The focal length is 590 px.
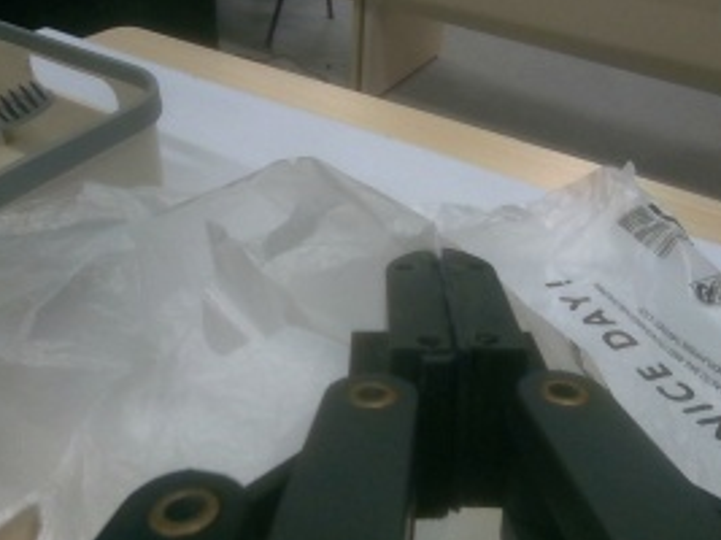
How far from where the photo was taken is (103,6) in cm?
147.0

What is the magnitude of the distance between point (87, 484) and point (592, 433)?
0.24 m

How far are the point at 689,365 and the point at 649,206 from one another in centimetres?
9.9

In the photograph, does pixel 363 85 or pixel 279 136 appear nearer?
pixel 279 136

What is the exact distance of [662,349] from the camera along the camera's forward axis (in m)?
0.29

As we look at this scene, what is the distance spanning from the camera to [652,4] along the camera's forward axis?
136.7cm

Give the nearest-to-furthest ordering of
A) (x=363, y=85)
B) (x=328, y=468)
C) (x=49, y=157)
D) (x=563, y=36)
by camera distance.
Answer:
(x=328, y=468), (x=49, y=157), (x=563, y=36), (x=363, y=85)

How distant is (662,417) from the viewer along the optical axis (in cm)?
26.3

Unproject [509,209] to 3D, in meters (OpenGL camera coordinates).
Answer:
(0.093, 0.038, -0.363)

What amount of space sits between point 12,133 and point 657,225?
0.44m

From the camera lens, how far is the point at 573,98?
2142 mm

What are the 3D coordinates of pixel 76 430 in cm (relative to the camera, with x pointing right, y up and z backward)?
(-12.5, -7.1, -26.4)

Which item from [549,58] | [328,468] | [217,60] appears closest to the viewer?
[328,468]

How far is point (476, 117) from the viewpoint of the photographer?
1986 millimetres

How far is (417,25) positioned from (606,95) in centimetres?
77.0

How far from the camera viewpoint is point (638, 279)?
31.3cm

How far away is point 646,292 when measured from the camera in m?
0.31

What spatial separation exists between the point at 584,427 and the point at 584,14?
5.360 ft

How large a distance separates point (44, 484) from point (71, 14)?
1.46 m

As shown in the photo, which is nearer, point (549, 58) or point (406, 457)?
point (406, 457)

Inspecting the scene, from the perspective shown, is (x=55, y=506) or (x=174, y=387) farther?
(x=174, y=387)

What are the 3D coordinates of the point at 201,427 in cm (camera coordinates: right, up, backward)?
(-7.2, -7.1, -26.8)

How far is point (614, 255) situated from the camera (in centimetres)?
32.5
